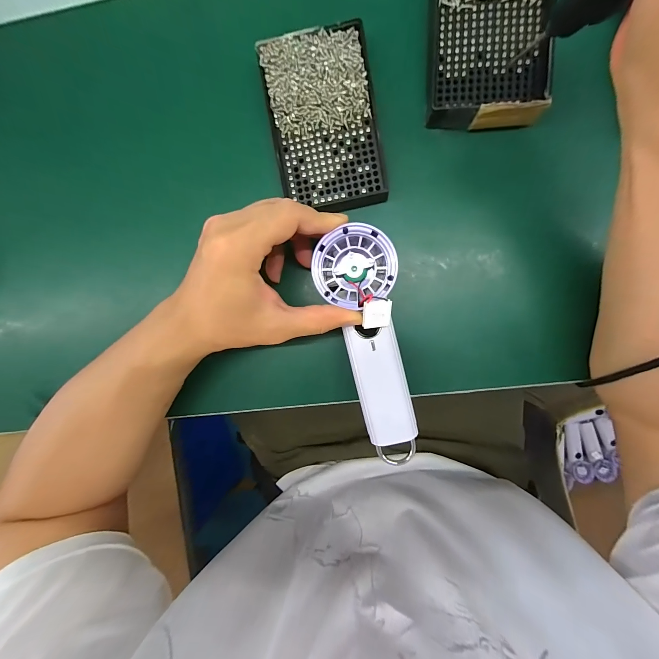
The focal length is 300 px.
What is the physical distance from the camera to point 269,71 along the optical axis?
243mm

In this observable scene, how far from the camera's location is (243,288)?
188mm

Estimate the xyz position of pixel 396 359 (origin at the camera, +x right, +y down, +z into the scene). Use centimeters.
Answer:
(5.4, 2.4, 23.8)

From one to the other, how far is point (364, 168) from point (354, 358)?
0.526ft

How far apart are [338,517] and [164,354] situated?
10.35 inches

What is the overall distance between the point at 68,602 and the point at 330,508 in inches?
9.14

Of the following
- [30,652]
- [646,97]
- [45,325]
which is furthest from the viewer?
[45,325]

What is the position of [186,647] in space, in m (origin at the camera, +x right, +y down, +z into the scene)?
(-0.100, 0.223, 0.209)

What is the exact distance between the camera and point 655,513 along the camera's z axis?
0.633 ft

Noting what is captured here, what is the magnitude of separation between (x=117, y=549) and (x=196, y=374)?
15.2 cm

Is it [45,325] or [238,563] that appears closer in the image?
[238,563]

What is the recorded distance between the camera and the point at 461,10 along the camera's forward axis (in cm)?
23.5

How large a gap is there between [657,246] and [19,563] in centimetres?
48.5

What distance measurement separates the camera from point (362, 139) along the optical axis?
0.25 m

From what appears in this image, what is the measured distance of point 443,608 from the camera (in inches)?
8.85

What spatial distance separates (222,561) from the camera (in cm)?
28.2

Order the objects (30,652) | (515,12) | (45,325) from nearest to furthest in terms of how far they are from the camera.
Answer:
(30,652) < (515,12) < (45,325)

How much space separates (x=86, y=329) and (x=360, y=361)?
0.50 meters

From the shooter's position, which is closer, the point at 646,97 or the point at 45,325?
the point at 646,97

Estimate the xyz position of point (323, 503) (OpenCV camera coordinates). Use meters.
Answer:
(-0.007, 0.211, 0.363)

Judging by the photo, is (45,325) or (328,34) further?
(45,325)

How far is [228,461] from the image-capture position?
1046 mm

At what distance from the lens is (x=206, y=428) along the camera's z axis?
99.4 cm
